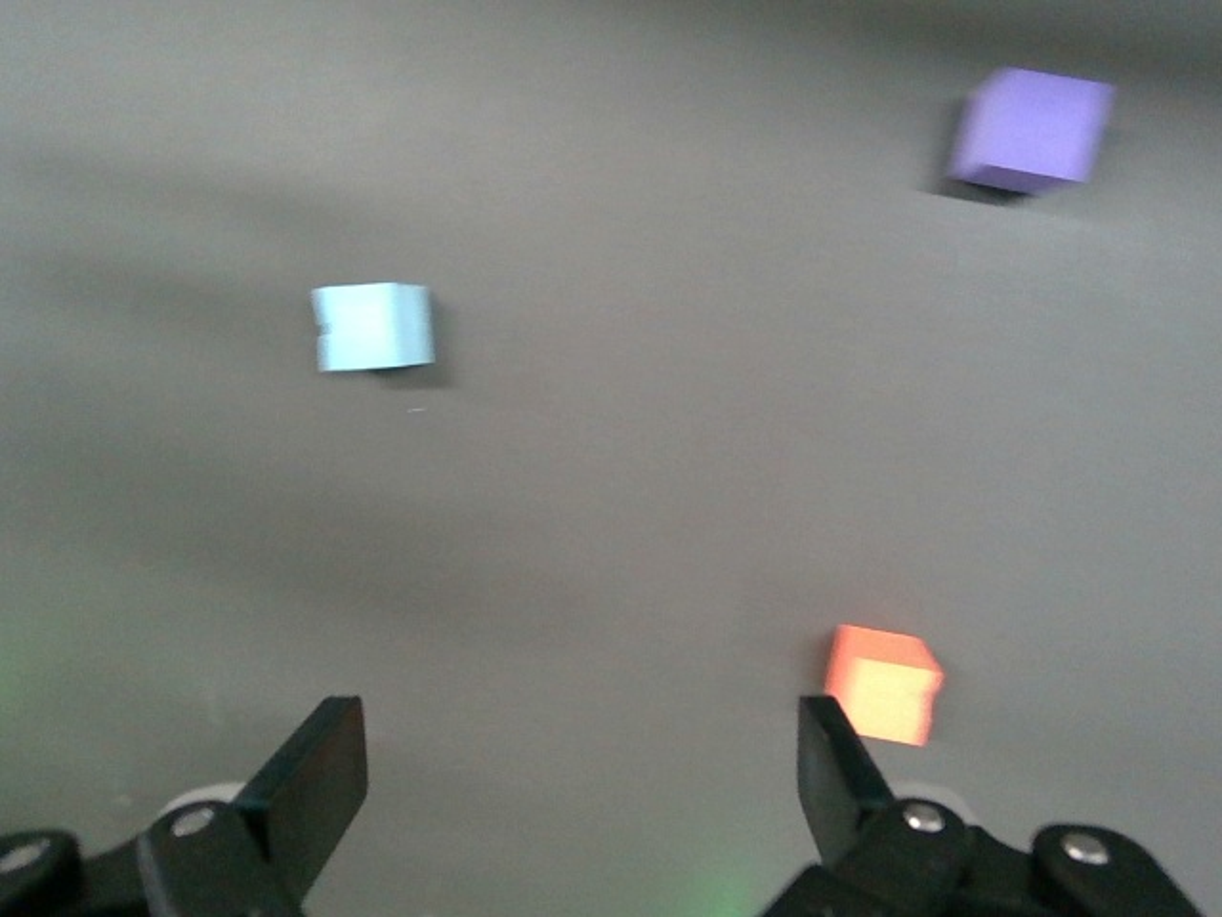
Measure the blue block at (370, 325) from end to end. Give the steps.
Actual size ≈ 8.3 cm
Edges: (321, 330), (430, 321)
Size in the image = √((430 - 321)² + (330 - 321)²) = 109 px
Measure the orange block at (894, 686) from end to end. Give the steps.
Actual size ≈ 8.3 cm
Edges: (827, 673), (934, 694)
Size in the image = √((934 - 827)² + (694 - 673)²) = 109 px
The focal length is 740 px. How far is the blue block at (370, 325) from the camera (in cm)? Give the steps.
Distance = focal length × actual size / size in the image = 740 × 8.3 / 109 = 56.3 cm
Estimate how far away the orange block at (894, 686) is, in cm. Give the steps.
Distance = focal length × actual size / size in the image = 740 × 8.3 / 109 = 56.3 cm
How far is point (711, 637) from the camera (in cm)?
62.9
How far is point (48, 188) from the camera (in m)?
0.622
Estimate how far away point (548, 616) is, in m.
0.643
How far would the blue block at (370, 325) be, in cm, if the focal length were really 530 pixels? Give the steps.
Distance = focal length × actual size / size in the image = 530 × 8.3 / 109 = 40.4 cm
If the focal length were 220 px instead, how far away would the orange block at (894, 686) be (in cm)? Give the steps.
Distance = focal length × actual size / size in the image = 220 × 8.3 / 109 = 16.8 cm
